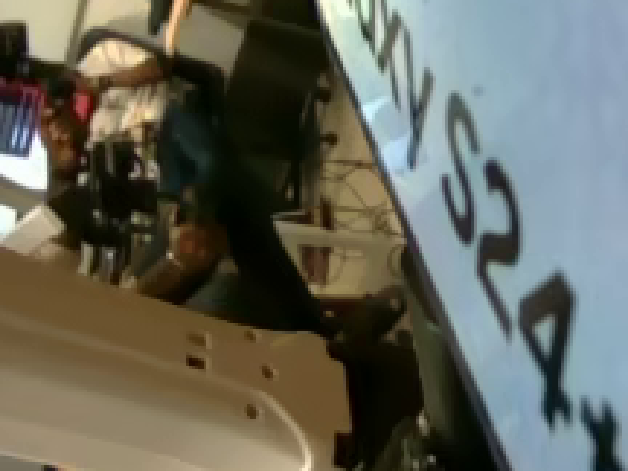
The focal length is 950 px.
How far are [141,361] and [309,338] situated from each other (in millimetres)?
73

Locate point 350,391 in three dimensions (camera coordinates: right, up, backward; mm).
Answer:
(17, -63, -403)

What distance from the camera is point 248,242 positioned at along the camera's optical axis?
7.411 feet

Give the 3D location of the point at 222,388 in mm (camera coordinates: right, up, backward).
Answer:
(-32, -57, -382)

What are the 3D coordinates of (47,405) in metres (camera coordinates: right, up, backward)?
(-0.090, -0.058, -0.364)

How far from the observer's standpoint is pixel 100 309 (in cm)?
37.9

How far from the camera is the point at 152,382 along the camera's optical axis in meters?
0.373

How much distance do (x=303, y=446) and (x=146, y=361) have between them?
0.068m

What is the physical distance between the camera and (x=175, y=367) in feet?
1.237

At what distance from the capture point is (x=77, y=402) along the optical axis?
14.40 inches

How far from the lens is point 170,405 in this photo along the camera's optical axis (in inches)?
14.75

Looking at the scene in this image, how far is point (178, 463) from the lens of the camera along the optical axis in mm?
387

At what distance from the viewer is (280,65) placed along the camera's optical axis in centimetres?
360.9

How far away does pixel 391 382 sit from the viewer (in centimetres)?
41.1
